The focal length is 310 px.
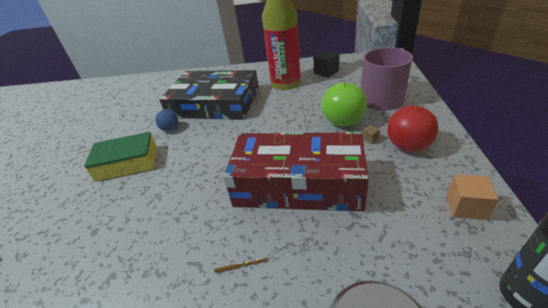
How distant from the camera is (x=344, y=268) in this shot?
1.140 feet

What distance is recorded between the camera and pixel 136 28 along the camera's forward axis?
5.201 feet

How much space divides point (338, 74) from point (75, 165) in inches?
22.42

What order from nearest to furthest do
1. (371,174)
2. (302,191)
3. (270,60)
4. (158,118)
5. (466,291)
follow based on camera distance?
(466,291), (302,191), (371,174), (158,118), (270,60)

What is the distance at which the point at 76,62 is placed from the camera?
1715 mm

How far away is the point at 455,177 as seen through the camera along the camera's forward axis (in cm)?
38.1

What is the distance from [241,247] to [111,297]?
15.8 cm

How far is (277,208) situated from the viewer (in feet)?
1.389

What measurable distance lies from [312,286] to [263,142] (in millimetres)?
203

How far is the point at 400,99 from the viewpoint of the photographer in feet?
1.866

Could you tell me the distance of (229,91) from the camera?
60.4 cm

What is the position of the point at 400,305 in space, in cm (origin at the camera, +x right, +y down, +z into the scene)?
(8.1, 9.7, 19.6)

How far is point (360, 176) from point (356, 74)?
0.402m

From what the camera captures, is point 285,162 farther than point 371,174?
No

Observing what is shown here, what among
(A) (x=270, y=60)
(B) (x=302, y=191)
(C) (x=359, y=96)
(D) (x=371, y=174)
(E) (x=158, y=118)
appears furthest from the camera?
(A) (x=270, y=60)

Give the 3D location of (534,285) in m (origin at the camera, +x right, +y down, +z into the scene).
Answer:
(0.228, 0.115, 0.267)

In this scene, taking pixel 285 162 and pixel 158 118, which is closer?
pixel 285 162

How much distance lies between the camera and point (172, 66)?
171.7 cm

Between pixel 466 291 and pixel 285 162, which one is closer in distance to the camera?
pixel 466 291

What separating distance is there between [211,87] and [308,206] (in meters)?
0.348

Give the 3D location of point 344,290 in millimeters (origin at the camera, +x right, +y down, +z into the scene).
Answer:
(48, 94, 210)

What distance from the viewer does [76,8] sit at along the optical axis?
153.0 centimetres

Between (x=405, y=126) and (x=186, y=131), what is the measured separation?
39.3cm
